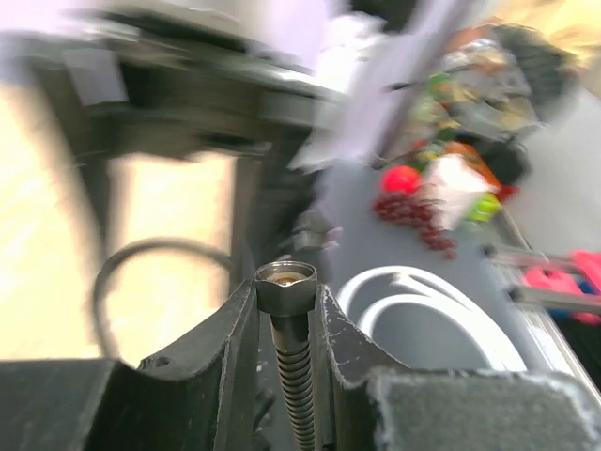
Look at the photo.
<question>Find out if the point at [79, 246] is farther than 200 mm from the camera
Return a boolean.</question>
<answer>true</answer>
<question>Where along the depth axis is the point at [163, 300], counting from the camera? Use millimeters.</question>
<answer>467 mm, roughly.</answer>
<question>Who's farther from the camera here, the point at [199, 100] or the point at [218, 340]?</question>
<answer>It's the point at [199, 100].</answer>
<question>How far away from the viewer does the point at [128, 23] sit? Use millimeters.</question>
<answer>132 mm.</answer>
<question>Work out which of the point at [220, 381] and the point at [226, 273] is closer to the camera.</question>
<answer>the point at [220, 381]</answer>
